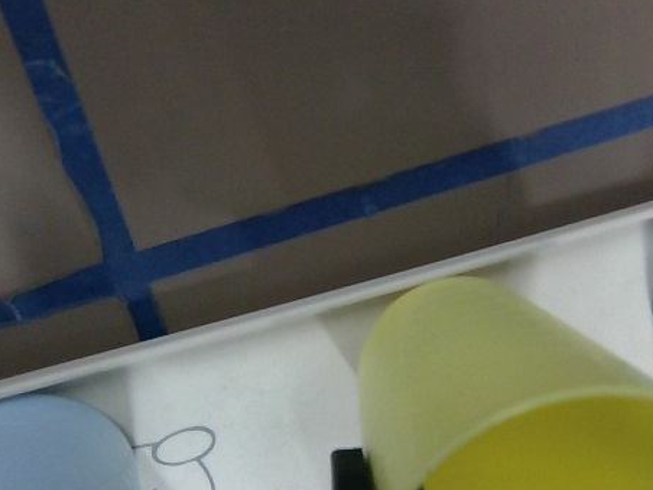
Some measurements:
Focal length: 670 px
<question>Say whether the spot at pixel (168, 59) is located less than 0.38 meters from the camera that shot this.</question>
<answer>yes</answer>
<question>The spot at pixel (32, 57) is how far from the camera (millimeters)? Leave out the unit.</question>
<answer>165</answer>
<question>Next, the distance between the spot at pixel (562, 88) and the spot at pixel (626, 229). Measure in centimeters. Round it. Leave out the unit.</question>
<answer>5</answer>
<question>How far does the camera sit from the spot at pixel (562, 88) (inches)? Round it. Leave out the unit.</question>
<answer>8</answer>
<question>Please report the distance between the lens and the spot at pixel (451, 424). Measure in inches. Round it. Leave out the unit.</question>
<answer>5</answer>
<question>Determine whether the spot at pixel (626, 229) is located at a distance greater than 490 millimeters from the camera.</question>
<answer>no</answer>
